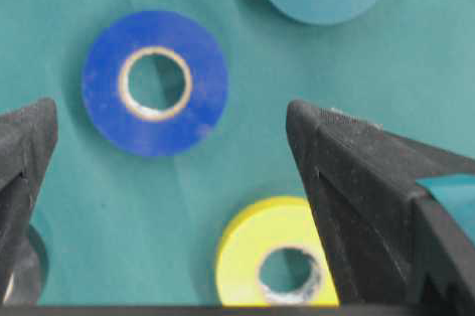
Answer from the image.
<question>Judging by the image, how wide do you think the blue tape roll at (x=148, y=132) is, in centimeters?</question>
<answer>7.3 cm.</answer>
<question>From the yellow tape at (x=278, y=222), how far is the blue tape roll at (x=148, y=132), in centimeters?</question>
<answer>8.1 cm.</answer>
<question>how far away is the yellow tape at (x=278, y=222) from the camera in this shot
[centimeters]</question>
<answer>32.9 cm.</answer>
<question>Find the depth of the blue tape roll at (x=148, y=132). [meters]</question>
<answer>0.328 m.</answer>
